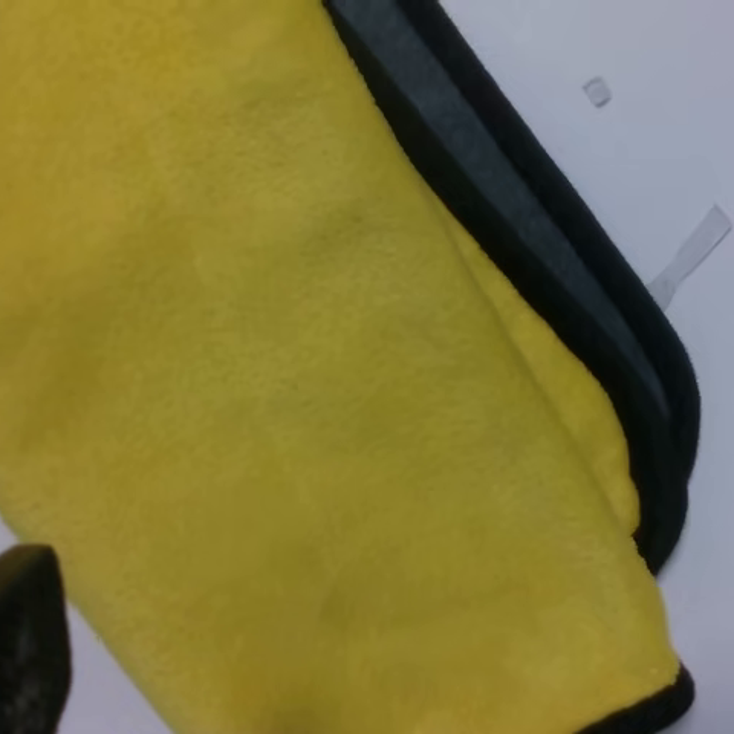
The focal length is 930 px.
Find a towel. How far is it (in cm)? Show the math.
Pixel: (207, 344)
Opposite edges: (17, 532), (463, 256)
Size in pixels = √((463 − 17)² + (532 − 256)²) = 524 px
True size ≈ 11.5 cm
Depth = focal length × true size / size in pixels = 930 × 11.5 / 524 = 20.4 cm
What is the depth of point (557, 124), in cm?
24.7
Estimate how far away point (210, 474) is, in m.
0.206
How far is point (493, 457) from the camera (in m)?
0.213
